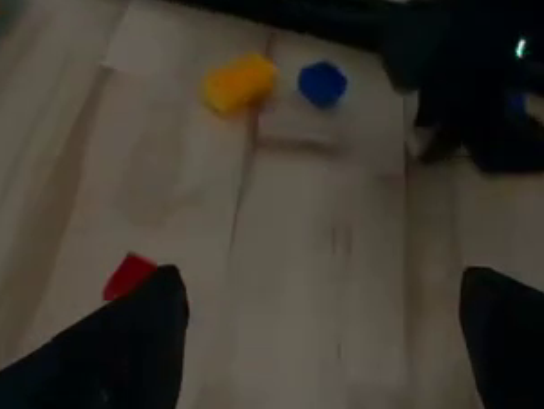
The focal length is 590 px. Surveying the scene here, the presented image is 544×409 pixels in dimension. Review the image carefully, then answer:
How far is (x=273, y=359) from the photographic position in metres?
0.383

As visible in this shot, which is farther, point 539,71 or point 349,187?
point 539,71

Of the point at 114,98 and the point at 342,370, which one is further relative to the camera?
the point at 114,98

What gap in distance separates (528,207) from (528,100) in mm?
153

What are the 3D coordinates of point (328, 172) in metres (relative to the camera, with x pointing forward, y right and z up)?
(0.490, 0.047, 0.027)

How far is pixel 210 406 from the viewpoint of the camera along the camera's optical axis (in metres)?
0.357

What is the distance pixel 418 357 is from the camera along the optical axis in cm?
40.6

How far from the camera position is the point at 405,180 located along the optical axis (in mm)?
506

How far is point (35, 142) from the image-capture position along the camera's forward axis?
44.6 centimetres

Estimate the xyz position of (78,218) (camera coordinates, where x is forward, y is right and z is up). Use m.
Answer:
(0.415, -0.137, -0.010)

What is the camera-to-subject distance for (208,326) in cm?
38.7

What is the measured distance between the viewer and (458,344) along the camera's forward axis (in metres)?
0.419

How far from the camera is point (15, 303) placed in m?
0.369

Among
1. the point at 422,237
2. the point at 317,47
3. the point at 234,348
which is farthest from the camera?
the point at 317,47

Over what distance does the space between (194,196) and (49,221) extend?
10.5 cm

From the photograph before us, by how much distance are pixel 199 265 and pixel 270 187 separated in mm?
93

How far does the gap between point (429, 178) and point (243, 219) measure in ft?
0.582

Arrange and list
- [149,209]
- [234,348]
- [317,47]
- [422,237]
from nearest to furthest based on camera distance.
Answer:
1. [234,348]
2. [149,209]
3. [422,237]
4. [317,47]

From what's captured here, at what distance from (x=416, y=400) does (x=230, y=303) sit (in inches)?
5.49

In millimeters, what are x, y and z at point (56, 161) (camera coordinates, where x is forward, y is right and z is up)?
(439, -161, 32)

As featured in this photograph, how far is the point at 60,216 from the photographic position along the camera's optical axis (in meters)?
0.412

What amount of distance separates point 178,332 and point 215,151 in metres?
0.385

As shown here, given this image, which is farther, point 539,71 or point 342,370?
point 539,71
